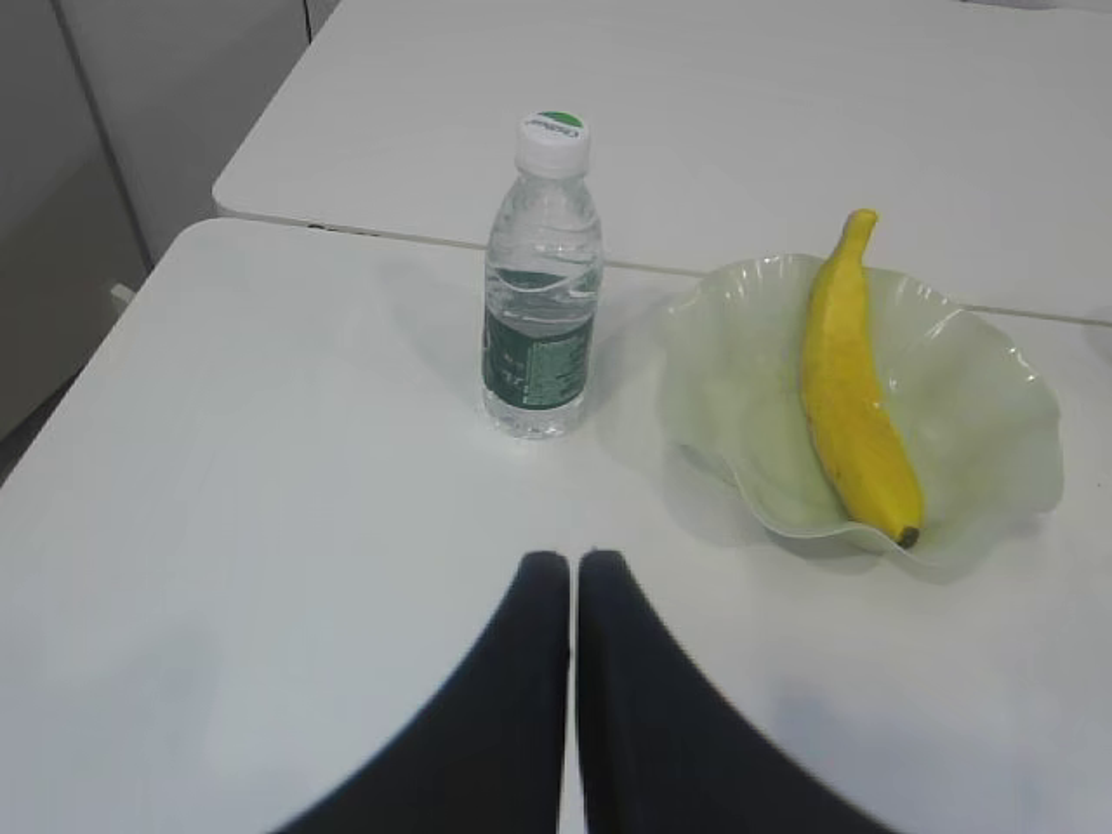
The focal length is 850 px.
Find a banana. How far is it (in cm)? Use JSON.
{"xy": [855, 438], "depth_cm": 44.2}
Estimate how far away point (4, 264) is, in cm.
115.8
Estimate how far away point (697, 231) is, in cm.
63.2
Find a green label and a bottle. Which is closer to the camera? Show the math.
Green label: at (534, 374), depth ≈ 42.8 cm
Bottle: at (546, 235), depth ≈ 38.6 cm
Depths: 38.6 < 42.8
Closer: bottle
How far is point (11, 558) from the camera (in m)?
0.399
